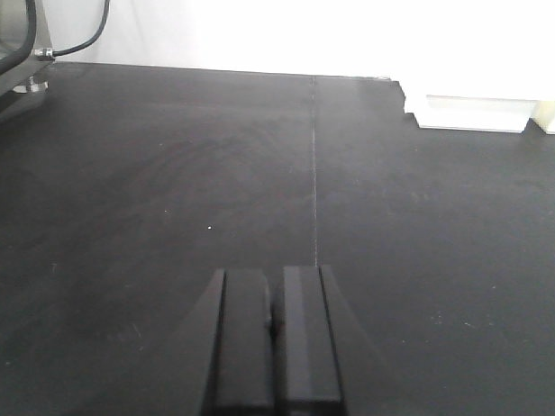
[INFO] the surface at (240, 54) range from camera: 74.9 centimeters.
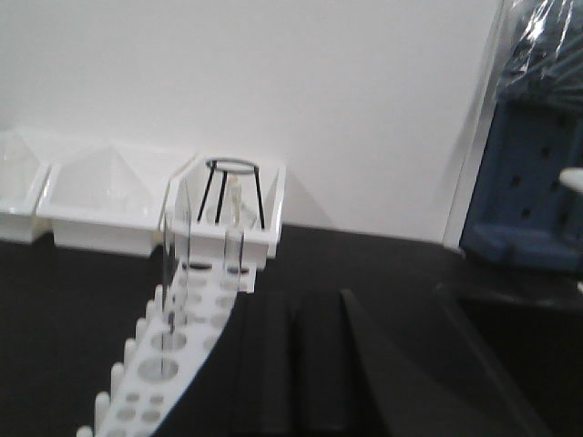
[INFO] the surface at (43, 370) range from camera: 39.2 centimeters.
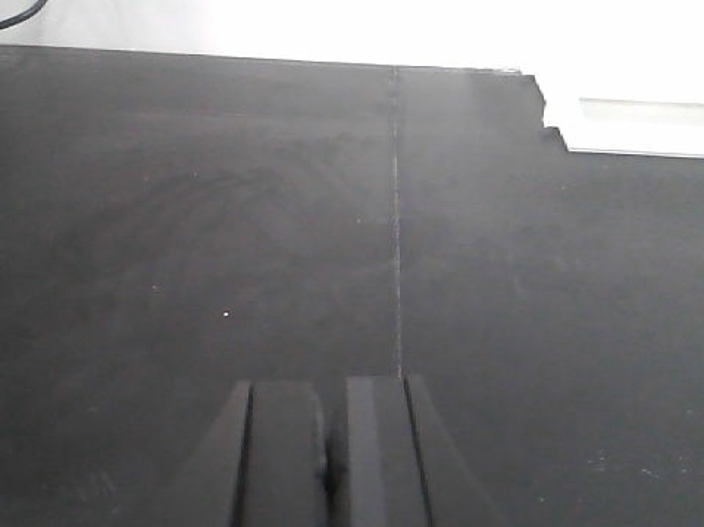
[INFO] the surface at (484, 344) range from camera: 37.6 centimeters.
